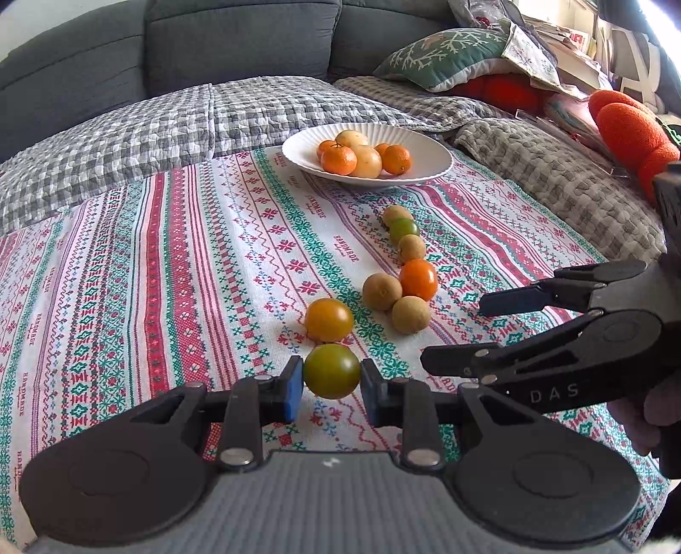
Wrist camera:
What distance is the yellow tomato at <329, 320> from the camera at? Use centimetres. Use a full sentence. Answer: The estimated depth of the yellow tomato at <329, 320> from the camera is 19.7 cm.
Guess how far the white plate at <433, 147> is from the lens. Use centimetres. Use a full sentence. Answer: The estimated depth of the white plate at <433, 147> from the camera is 38.3 cm.
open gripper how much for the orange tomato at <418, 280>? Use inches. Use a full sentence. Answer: Side to side, the width of the orange tomato at <418, 280> is about 1.2 in.
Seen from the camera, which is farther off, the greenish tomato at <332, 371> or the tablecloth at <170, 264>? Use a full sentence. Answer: Comparing the tablecloth at <170, 264> and the greenish tomato at <332, 371>, the more distant object is the tablecloth.
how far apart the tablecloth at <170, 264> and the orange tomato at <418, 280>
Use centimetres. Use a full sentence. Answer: The distance separating the tablecloth at <170, 264> and the orange tomato at <418, 280> is roughly 20.8 cm.
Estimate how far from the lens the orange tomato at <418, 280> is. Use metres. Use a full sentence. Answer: The orange tomato at <418, 280> sits 0.223 m from the camera.
